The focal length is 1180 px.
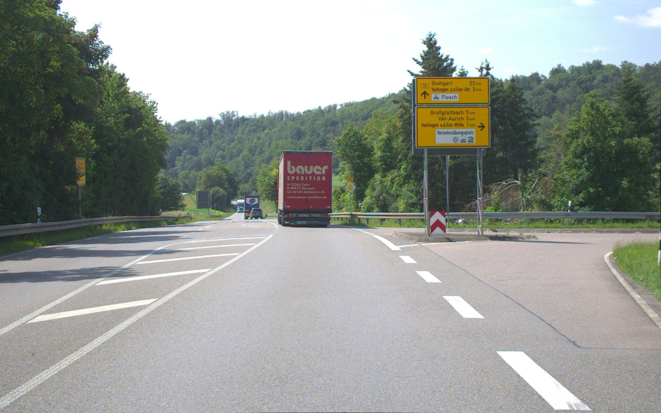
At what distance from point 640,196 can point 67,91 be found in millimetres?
31616

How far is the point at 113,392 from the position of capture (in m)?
8.71

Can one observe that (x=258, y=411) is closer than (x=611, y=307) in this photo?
Yes

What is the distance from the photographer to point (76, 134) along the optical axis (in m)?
54.4

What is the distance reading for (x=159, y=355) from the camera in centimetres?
1083

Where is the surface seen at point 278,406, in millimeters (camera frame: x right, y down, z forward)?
(-352, 1423, 8275)

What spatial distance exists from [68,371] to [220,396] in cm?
179

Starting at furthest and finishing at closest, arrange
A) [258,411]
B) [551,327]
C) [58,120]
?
[58,120] → [551,327] → [258,411]

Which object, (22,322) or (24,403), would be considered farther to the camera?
(22,322)

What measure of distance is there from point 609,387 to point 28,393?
4.44m

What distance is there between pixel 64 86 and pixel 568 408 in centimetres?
3953

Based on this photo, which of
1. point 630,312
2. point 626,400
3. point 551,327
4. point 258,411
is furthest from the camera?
point 630,312

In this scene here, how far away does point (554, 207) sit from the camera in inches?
2556

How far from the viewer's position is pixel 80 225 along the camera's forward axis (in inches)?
1841

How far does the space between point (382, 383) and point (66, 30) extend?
36.2 m

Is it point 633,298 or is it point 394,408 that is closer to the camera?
point 394,408

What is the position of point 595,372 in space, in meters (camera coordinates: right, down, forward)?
(2.26, 1.43, 9.97)

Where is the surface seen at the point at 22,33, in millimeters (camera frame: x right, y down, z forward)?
(-10739, -5876, 41379)

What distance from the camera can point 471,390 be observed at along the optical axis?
9.06 m

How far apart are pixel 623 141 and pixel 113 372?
57532 mm

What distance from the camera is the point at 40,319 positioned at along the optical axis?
13.9 metres

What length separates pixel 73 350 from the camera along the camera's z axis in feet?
36.5

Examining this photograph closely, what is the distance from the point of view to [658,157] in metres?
64.8
